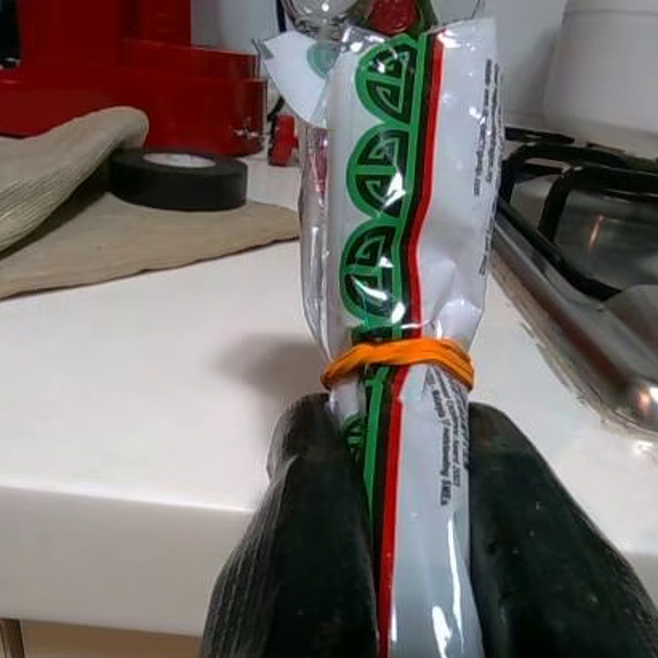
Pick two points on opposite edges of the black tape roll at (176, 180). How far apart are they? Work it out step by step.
True span: about 6.8 cm
Edges: (111, 180), (247, 180)
Span in pixels = 247 - 111 = 136 px
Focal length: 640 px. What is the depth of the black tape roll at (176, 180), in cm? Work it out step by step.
Distance = focal length * true span / span in pixels = 640 * 6.8 / 136 = 32.0 cm
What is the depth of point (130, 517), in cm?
12.6
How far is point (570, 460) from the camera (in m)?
0.15
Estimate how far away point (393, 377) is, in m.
0.08
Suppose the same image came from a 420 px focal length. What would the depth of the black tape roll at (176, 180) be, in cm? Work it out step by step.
Distance = focal length * true span / span in pixels = 420 * 6.8 / 136 = 21.0 cm
